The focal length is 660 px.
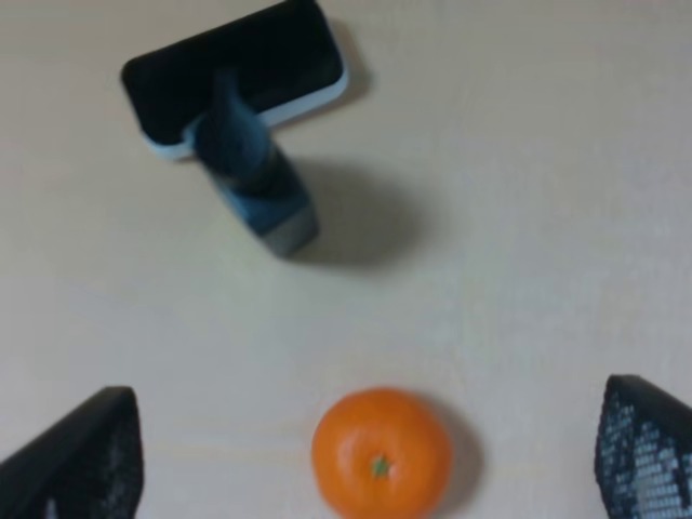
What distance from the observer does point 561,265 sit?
401 mm

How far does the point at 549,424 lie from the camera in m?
0.389

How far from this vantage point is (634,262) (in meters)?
0.401

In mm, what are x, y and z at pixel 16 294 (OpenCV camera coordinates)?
(-199, 21, 399)

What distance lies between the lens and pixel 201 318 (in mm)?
397

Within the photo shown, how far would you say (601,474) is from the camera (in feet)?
0.336

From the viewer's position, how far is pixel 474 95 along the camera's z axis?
0.415m

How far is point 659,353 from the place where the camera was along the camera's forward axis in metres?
0.394

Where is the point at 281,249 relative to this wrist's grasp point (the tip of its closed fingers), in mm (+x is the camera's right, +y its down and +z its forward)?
(-40, -36, 250)

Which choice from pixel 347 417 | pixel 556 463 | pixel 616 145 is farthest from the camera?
pixel 616 145

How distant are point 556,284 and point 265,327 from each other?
0.177m

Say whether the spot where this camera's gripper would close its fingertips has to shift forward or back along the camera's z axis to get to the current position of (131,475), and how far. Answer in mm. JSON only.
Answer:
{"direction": "back", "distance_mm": 23}

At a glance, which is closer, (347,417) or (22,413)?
(347,417)

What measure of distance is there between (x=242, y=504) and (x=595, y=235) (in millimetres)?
263

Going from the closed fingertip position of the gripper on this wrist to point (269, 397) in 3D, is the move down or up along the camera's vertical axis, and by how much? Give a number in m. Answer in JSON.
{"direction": "down", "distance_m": 0.051}

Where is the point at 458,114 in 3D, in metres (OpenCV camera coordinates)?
(0.069, -0.092, 0.413)

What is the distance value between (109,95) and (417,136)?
19.4 centimetres

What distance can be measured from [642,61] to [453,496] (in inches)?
11.48

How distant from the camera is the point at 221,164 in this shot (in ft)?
0.892

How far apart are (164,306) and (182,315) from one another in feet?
0.039

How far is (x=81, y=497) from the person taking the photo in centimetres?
8.8

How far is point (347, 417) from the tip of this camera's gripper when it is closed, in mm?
228

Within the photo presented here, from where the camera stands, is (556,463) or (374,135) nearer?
(556,463)

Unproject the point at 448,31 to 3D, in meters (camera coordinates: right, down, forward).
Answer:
(0.063, -0.145, 0.420)

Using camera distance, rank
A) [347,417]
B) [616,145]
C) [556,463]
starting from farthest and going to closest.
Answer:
1. [616,145]
2. [556,463]
3. [347,417]

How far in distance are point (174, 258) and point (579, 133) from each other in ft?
0.856

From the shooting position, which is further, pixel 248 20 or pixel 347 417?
pixel 248 20
